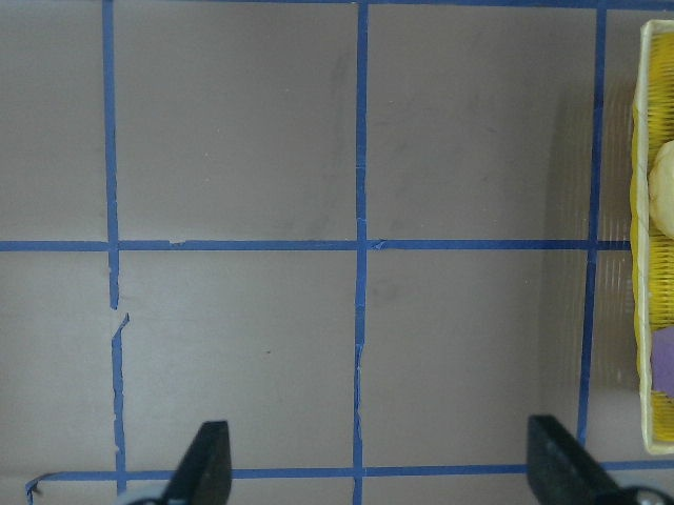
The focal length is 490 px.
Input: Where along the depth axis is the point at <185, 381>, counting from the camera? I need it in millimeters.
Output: I'd say 494 mm.
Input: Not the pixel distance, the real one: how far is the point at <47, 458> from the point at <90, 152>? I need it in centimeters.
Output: It comes to 31.3 cm.
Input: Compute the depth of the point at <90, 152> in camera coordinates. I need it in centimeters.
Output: The camera is 46.9 cm from the point at <90, 152>.
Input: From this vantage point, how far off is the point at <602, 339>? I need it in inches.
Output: The depth is 20.0 in.
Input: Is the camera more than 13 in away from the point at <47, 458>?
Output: Yes
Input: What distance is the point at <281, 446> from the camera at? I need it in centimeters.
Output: It's roughly 50.4 cm from the lens.
